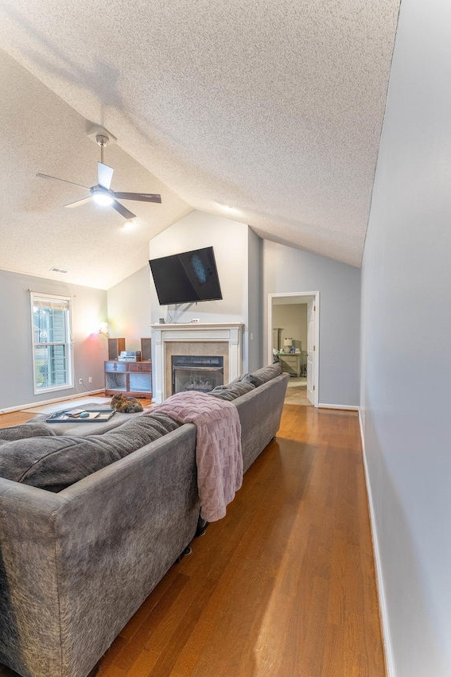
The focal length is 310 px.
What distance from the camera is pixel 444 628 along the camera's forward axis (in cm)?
53

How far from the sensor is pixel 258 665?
3.50ft

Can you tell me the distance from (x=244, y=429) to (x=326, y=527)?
2.65 ft

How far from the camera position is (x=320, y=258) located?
198 inches

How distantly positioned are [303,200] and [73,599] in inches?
112

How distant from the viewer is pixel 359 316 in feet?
15.3

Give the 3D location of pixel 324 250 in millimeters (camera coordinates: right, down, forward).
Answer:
(1381, -1199, 4321)

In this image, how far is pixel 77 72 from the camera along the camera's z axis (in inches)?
90.8

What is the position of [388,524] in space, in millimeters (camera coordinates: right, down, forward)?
(662, 758, 1201)

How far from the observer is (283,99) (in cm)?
156

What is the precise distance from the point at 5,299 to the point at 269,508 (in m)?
5.15

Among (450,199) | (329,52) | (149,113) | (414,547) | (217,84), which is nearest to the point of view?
(450,199)

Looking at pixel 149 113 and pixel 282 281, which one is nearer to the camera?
pixel 149 113

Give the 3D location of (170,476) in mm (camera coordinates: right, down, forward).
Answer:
(-245, 621, 1334)

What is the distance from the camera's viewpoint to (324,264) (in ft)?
16.4

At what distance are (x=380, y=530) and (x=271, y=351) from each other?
4.28m

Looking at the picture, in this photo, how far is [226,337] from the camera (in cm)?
510

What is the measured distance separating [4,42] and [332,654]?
13.3ft

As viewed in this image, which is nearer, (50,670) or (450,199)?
(450,199)

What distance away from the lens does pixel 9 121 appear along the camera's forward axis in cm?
296

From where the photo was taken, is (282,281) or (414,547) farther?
(282,281)

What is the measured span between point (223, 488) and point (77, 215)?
434 cm

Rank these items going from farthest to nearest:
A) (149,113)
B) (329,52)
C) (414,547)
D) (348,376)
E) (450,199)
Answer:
(348,376) → (149,113) → (329,52) → (414,547) → (450,199)
